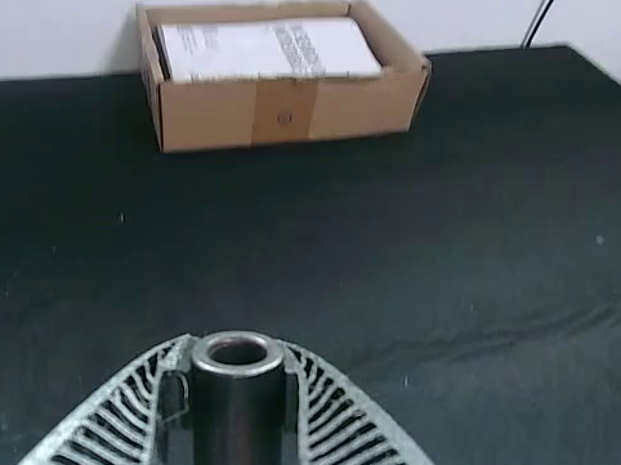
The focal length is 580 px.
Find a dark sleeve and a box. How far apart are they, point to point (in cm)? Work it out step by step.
Dark sleeve: at (237, 428), depth ≈ 11.6 cm
Box: at (276, 111), depth ≈ 38.0 cm
Difference in the image plane ≈ 13.5 cm
Depth difference = 38.0 - 11.6 = 26.4 cm
Distance = √(difference in the image plane² + depth difference²) = √(13.5² + 26.4²) = 29.7 cm
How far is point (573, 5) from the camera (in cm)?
53.7
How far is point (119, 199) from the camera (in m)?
0.345
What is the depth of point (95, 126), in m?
0.394
